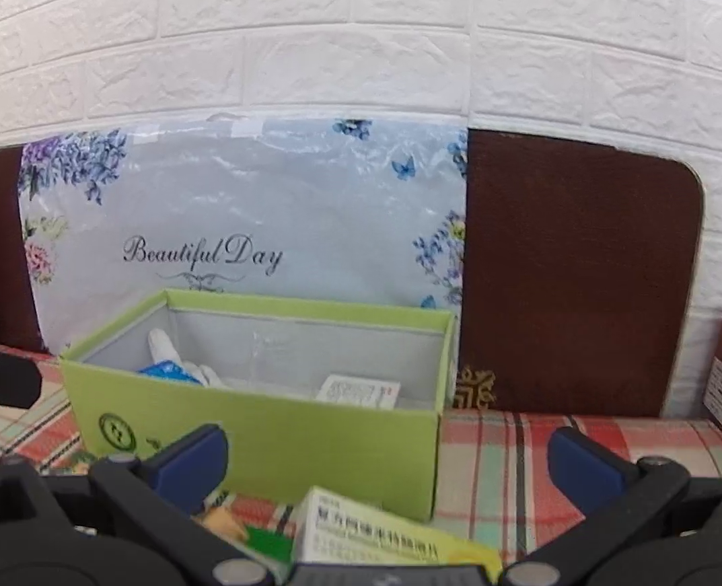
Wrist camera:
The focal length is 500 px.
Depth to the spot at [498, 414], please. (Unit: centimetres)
42.7 cm
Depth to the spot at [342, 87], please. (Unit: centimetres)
41.1 cm
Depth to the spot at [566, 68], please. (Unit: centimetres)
36.9 cm
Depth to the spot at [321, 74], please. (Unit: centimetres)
41.0 cm
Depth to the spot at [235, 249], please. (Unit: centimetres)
44.3 cm
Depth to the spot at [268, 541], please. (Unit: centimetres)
26.2 cm
